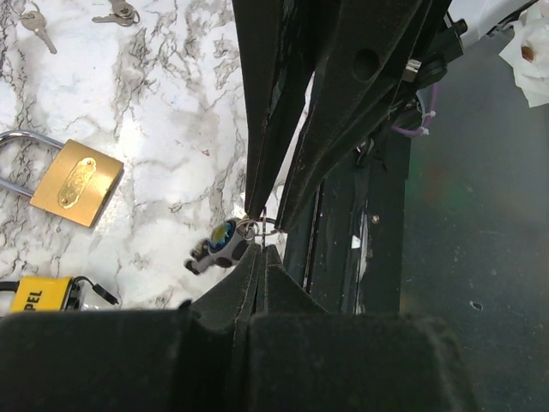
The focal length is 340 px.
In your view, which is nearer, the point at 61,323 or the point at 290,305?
the point at 61,323

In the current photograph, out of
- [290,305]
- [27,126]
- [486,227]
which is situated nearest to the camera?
[290,305]

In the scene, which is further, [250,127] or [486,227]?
[486,227]

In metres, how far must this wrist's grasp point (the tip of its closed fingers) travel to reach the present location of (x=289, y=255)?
0.226

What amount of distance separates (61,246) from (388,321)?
32.3 cm

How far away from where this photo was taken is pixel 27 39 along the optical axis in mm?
315

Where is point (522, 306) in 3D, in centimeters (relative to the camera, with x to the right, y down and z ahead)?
(36.7, 14.4, 49.6)

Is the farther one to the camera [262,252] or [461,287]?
[461,287]

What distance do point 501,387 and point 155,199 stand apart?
19.66 inches

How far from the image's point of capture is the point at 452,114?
1.739 ft

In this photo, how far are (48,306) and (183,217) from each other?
132mm

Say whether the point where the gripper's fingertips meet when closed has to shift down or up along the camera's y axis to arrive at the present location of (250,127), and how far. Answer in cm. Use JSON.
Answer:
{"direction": "up", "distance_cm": 5.1}

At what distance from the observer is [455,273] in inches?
17.99

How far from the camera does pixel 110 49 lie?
1.127 feet

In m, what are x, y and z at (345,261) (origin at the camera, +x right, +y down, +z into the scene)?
(0.081, 0.060, 0.396)

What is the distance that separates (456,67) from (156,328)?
2.188 ft

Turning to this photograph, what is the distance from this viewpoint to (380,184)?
44.0 centimetres

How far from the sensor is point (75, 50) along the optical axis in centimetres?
32.9

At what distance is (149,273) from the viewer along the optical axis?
1.020 feet

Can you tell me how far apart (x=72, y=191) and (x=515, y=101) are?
0.715 metres

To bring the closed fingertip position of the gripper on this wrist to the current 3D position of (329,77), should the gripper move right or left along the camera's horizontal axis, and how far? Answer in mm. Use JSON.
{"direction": "right", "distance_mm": 23}

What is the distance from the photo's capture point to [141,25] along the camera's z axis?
36.3cm

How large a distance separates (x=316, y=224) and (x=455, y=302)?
8.81 inches

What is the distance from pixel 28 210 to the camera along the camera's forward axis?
0.284 metres

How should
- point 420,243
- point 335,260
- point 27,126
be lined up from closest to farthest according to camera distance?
1. point 27,126
2. point 335,260
3. point 420,243

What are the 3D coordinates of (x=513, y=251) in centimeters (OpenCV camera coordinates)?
(36.7, 6.3, 51.6)

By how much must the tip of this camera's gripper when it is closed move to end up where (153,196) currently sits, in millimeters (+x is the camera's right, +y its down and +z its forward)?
(-114, -32, 179)
